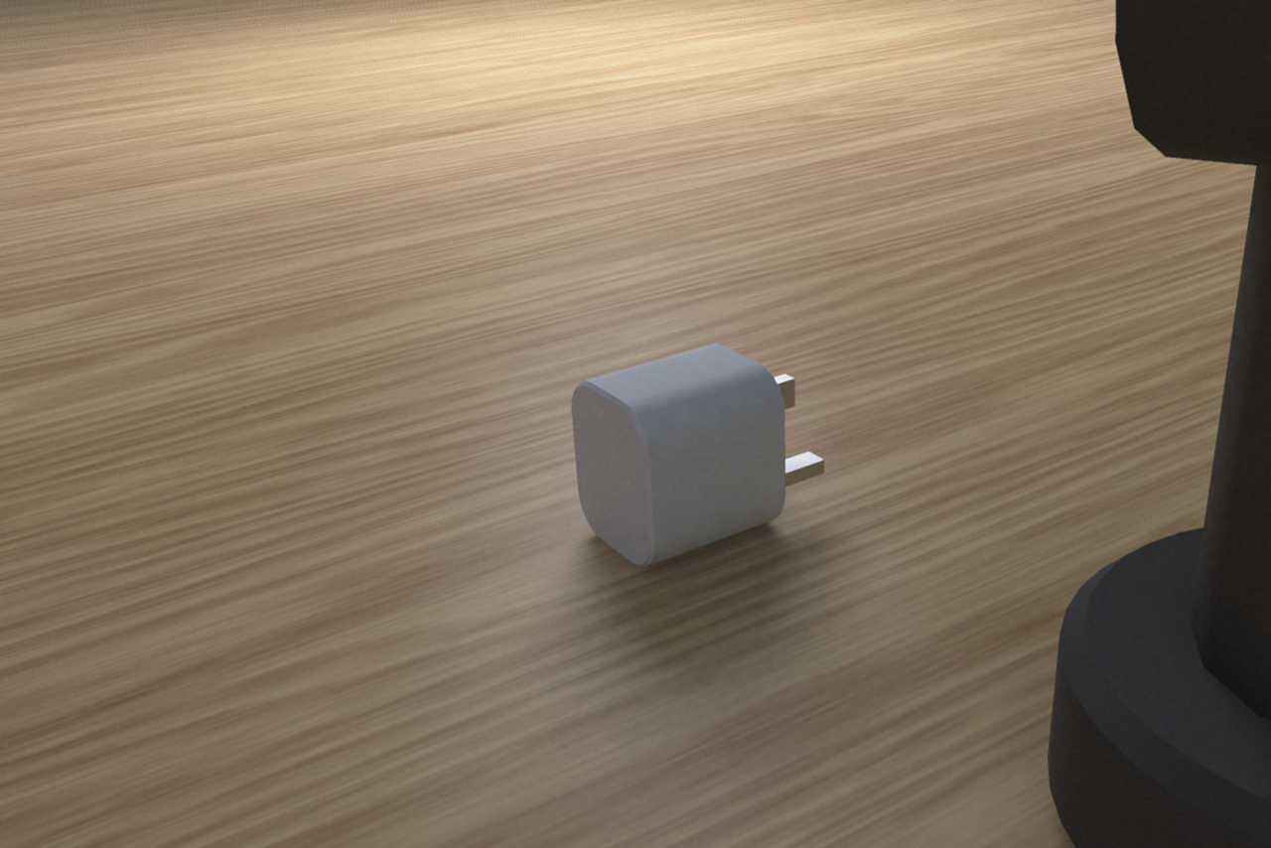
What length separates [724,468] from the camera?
0.309 m

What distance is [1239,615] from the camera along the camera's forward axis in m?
0.197

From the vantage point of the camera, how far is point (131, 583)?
32.2cm

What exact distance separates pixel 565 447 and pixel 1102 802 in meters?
0.208

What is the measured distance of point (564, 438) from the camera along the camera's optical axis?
38.7cm

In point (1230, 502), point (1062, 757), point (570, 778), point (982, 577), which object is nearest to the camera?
point (1230, 502)

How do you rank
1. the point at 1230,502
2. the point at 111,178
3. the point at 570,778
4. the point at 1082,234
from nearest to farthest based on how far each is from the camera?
the point at 1230,502 → the point at 570,778 → the point at 1082,234 → the point at 111,178

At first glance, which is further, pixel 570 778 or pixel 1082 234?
pixel 1082 234

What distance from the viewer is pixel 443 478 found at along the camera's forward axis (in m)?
0.367

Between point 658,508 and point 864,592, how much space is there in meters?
0.052

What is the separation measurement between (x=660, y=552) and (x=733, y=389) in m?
0.043

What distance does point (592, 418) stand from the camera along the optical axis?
31.3cm

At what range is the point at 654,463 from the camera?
296mm

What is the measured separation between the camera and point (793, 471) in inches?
12.88

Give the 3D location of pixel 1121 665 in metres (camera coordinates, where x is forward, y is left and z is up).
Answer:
(0.210, -0.080, -0.040)

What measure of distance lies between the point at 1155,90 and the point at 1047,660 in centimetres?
13.9

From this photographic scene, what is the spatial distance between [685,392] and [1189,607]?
0.123 m

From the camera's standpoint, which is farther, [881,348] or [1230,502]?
[881,348]

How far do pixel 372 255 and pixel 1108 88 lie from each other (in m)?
0.526

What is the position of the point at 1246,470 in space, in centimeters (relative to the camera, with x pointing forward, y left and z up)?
(19.1, -9.2, -0.7)

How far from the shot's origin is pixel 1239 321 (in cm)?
19.4

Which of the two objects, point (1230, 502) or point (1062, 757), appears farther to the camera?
point (1062, 757)

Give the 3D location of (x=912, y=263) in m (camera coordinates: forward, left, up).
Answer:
(0.525, -0.114, 0.066)
